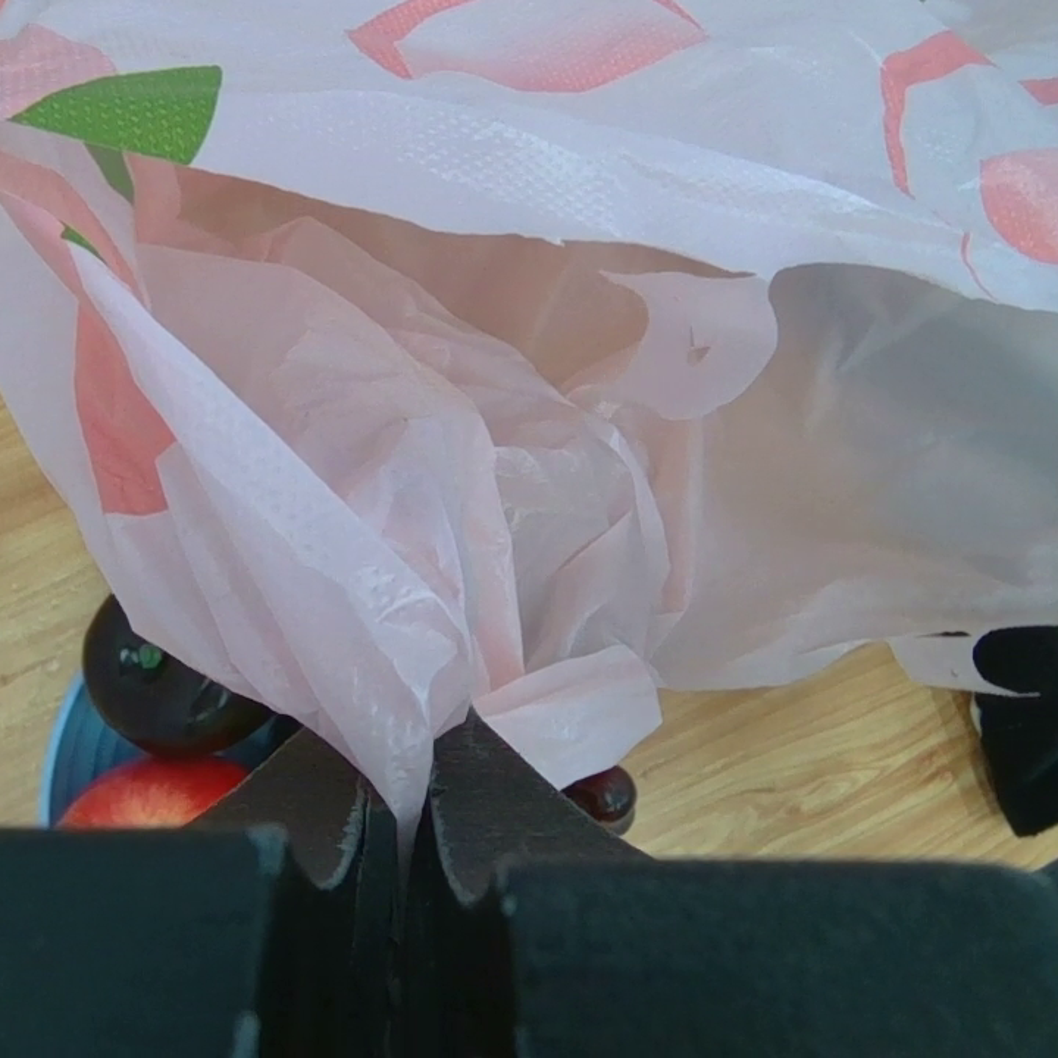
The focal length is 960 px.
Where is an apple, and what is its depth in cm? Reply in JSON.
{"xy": [155, 791], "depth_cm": 28.3}
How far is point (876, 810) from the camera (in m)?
0.40
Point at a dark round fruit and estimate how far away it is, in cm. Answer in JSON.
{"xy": [181, 717], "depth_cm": 28.1}
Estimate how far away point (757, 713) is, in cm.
39.7
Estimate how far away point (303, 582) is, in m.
0.10
